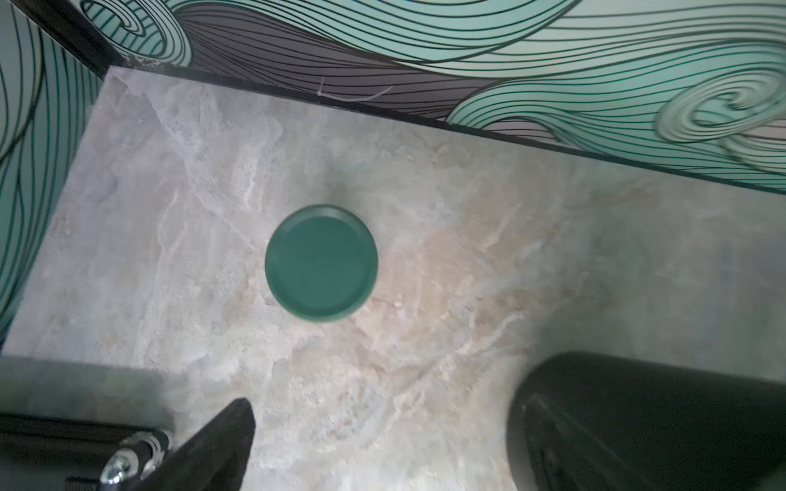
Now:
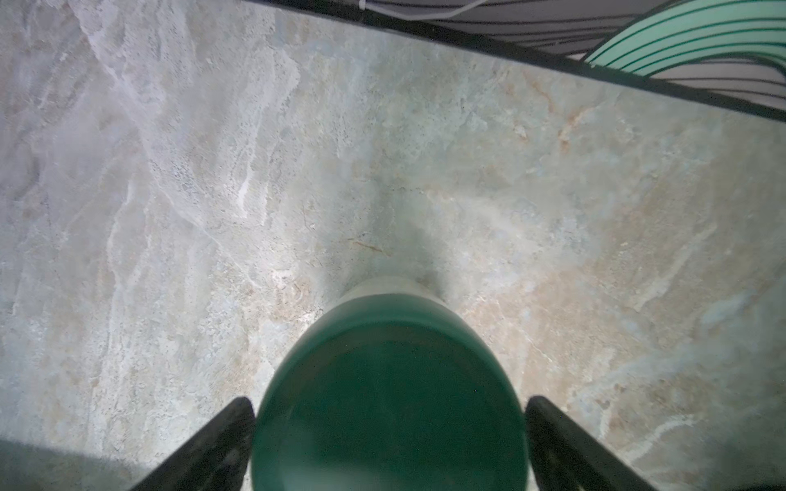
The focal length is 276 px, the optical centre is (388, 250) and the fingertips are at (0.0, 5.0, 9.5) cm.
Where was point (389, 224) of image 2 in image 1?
[336, 209]
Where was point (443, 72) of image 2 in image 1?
[364, 127]
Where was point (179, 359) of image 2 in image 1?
[201, 298]
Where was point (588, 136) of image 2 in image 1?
[446, 159]
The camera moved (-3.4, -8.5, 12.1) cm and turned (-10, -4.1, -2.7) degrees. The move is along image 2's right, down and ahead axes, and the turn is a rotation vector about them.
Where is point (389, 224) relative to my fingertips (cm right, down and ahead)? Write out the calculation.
Same point in image 1: (336, 209)
Lens distortion: small
Without the rotation = (336, 209) rotated by (10, 4.1, 2.7) degrees = (358, 157)
Parallax in y = 157 - 224 = -67 px
Pixels from centre = 157 - 250 = -93 px
Depth = (focal length · move down - pixels from centre · move ahead) / parallax = (276 · (-8.5) - (-93) · 12.1) / (-67) = (-2346 - (-1125.3)) / (-67) = -1220.7 / (-67) = 18.2 cm
Right of the camera = (x - centre x) · depth / focal length = (389 - 388) · 18.2 / 276 = 0.1 cm
Down from the camera = (y - centre y) · depth / focal length = (224 - 250) · 18.2 / 276 = -1.7 cm
Offset = (right, down, depth) - fingertips = (0.1, -1.7, 18.2) - (0.0, 5.0, 9.5) = (0.1, -6.7, 8.7) cm
Would the fingertips close on that exact spot? no
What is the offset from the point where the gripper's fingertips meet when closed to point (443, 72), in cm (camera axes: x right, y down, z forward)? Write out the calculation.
Same point in image 1: (364, 127)
Lens distortion: small
Without the rotation = (364, 127) rotated by (10, 4.1, 2.7) degrees = (390, 64)
Parallax in x = 390 - 443 = -53 px
Pixels from centre = 390 - 388 = 2 px
Depth = (focal length · move right - pixels from centre · move ahead) / parallax = (276 · (-3.4) - 2 · 12.1) / (-53) = (-938.4 - 24.2) / (-53) = -962.6 / (-53) = 18.2 cm
Right of the camera ≈ 3.7 cm
Down from the camera ≈ -11.1 cm
Offset = (right, down, depth) - fingertips = (3.7, -11.1, 18.2) - (0.0, 5.0, 9.5) = (3.7, -16.1, 8.7) cm
Would the fingertips close on that exact spot? no
